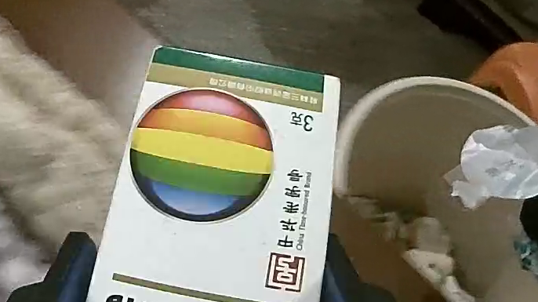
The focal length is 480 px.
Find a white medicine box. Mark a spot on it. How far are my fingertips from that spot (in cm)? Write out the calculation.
Where the fingertips would meet: at (199, 255), depth ≈ 13.1 cm
White medicine box: at (209, 253), depth ≈ 10.2 cm
Ahead = object depth - fingertip depth = 10.2 - 13.1 = -2.9 cm
Right of the fingertips ≈ 0.2 cm
Down from the fingertips ≈ -0.8 cm
Straight-line distance = √(ahead² + right² + down²) = √((-2.9)² + 0.2² + (-0.8)²) = 3.0 cm
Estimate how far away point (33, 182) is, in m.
0.178
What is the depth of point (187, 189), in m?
0.107
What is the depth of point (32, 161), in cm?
18.1
